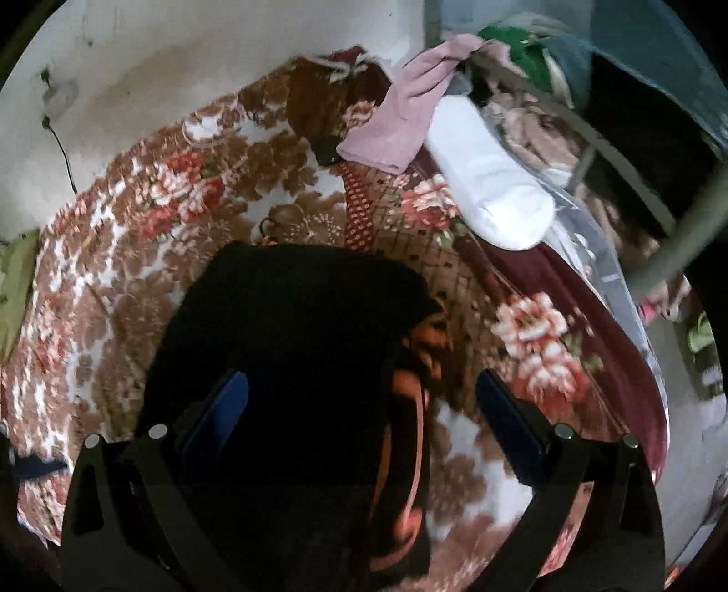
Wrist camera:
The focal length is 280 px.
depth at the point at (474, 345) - 34.3 centimeters
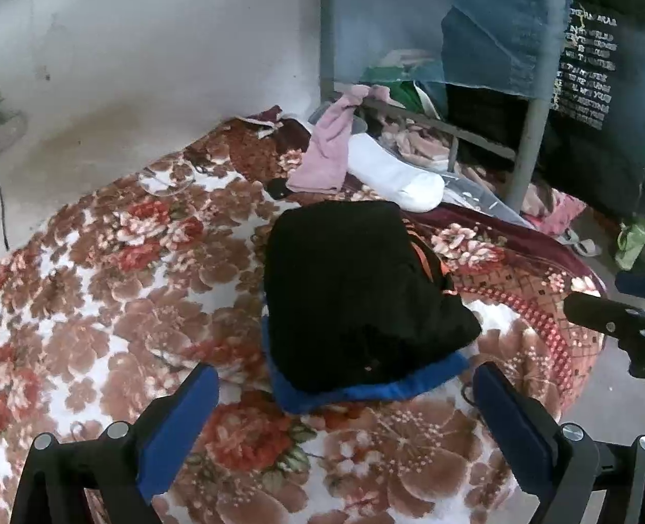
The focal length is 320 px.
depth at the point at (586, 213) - 180.3 centimeters
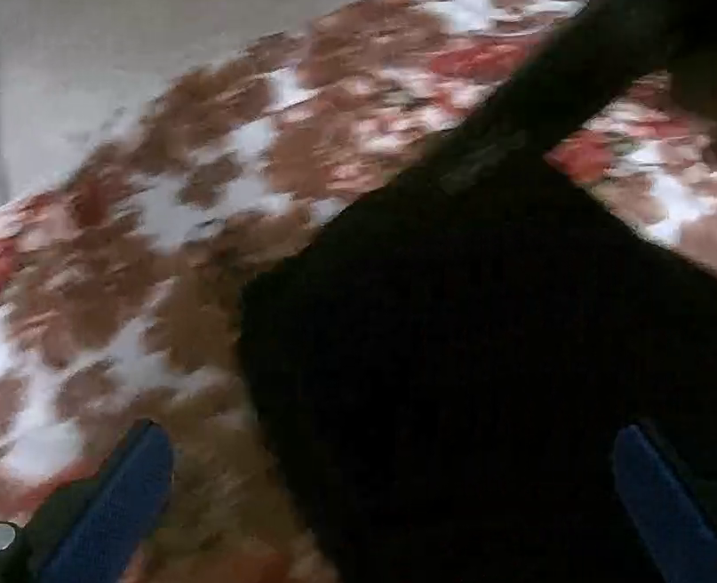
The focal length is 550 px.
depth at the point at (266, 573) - 29.1 centimeters
